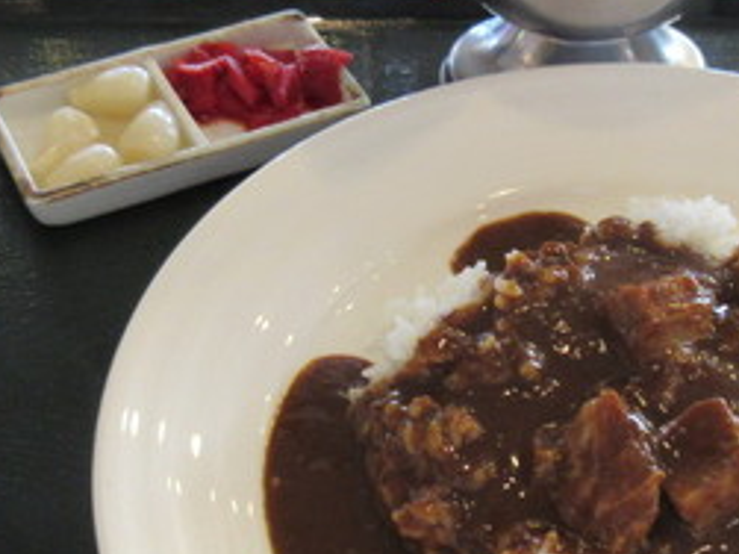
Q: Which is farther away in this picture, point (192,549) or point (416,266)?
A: Point (416,266).
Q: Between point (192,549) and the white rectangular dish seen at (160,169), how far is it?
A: About 11.9 centimeters.
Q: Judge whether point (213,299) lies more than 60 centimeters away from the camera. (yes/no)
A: No.
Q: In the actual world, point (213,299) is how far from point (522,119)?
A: About 10.4 centimeters.
